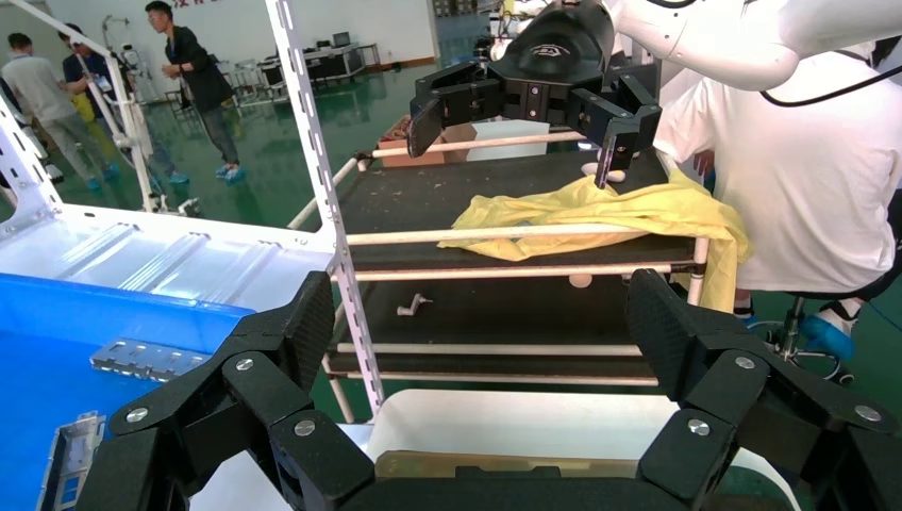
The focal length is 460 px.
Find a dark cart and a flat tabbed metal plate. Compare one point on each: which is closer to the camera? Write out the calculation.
Dark cart: at (511, 309), depth ~ 155.2 cm
Flat tabbed metal plate: at (148, 360), depth ~ 46.5 cm
Compare the depths: 46.5 < 155.2
Answer: flat tabbed metal plate
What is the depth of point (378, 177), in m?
1.732
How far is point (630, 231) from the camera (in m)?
1.082
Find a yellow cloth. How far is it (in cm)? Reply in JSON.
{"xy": [606, 207], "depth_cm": 113.5}
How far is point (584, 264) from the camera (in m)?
1.109
